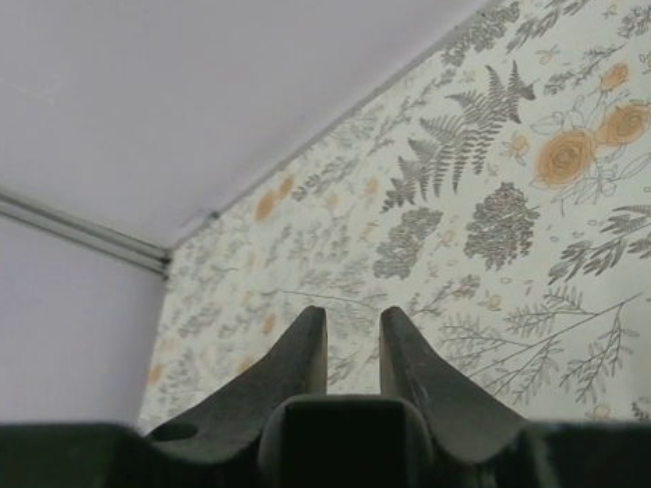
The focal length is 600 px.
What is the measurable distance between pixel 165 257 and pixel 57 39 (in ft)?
1.321

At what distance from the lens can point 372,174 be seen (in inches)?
21.28

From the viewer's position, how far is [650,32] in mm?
356

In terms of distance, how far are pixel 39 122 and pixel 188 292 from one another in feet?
0.864

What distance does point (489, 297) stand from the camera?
379 mm

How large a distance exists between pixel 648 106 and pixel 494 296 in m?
0.143

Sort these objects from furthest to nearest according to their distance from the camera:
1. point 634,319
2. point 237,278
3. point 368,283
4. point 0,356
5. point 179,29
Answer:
point 0,356 → point 237,278 → point 179,29 → point 368,283 → point 634,319

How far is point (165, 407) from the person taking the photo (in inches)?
27.49

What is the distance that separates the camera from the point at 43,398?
0.791 m

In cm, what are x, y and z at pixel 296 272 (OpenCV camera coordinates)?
(-2.7, 2.7, 58.2)

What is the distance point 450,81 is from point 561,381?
280 millimetres

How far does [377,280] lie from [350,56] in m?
0.242

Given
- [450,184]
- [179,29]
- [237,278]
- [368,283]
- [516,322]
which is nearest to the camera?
[516,322]

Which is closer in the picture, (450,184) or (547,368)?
(547,368)

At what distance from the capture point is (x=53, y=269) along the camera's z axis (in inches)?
33.76

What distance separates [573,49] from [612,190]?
12.3 centimetres

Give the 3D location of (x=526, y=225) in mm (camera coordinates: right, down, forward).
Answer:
(128, -12, 377)

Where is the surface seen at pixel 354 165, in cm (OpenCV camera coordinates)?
(2.8, -7.5, 57.3)

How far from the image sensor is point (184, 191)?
2.648 feet

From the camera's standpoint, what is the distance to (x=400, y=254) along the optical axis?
468mm

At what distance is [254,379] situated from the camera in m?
0.098

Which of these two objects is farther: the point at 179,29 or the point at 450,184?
the point at 179,29

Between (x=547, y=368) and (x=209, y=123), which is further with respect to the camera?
(x=209, y=123)
